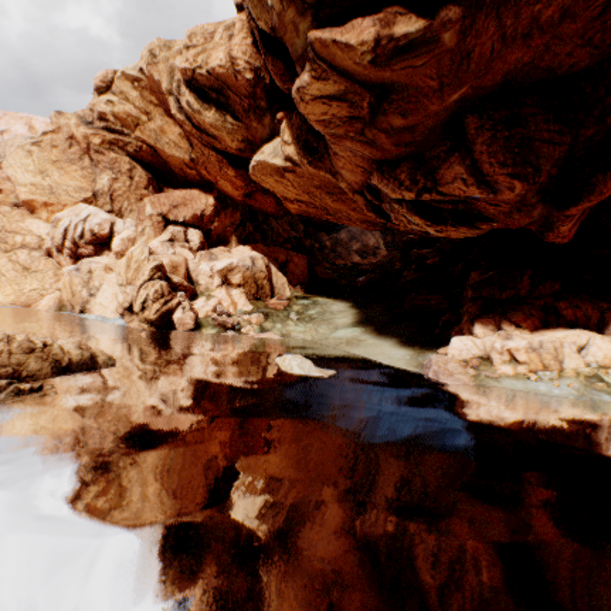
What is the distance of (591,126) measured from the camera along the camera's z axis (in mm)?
29095

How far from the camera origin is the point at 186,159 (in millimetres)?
54678

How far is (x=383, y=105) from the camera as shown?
26.6 m

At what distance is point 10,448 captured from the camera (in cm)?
1510

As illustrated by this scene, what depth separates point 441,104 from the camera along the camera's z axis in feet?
87.1

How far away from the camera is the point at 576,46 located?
25.0 m

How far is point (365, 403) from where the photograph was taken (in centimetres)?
2502

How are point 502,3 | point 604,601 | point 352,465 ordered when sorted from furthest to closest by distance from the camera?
point 502,3 → point 352,465 → point 604,601

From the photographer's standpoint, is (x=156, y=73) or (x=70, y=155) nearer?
(x=156, y=73)

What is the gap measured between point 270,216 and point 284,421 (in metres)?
47.5

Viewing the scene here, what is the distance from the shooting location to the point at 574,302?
1449 inches

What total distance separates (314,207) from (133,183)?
2763cm

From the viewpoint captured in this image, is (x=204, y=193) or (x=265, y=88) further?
(x=204, y=193)

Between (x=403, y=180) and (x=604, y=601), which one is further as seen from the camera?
(x=403, y=180)

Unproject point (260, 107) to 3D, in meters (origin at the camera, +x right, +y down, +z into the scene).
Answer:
(-4.49, -19.08, 42.38)

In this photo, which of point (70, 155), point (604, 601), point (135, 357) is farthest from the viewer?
point (70, 155)

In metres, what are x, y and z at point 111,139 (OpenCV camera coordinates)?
(-26.31, -22.45, 57.38)

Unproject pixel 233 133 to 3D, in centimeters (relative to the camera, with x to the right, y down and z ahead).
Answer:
(-749, -1750, 4474)

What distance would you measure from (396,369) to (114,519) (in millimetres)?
25409

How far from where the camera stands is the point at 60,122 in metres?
60.8

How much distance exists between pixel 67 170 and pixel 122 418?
56.9 meters

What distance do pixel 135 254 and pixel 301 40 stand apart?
87.4 feet

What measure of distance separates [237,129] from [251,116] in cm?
228
